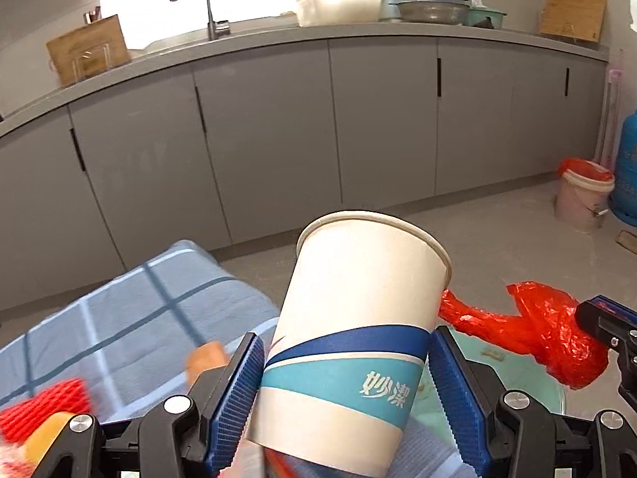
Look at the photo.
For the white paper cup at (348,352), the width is 50 mm.
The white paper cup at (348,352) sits 98 mm from the camera.
